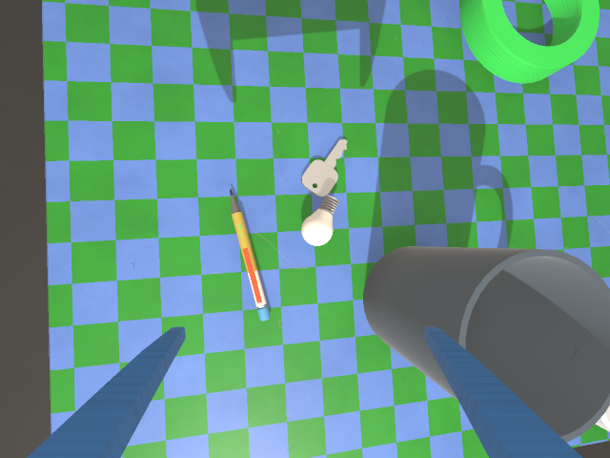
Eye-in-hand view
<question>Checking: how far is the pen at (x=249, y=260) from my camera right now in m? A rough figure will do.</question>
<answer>0.21</answer>
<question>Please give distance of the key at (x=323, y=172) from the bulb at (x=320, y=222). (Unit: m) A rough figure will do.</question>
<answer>0.04</answer>
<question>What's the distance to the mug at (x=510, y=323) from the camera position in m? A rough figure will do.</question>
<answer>0.19</answer>
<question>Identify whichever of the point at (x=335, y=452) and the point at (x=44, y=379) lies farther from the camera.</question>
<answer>point at (x=44, y=379)</answer>
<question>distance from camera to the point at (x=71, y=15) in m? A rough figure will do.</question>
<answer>0.20</answer>
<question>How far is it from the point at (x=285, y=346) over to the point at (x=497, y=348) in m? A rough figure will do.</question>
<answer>0.14</answer>
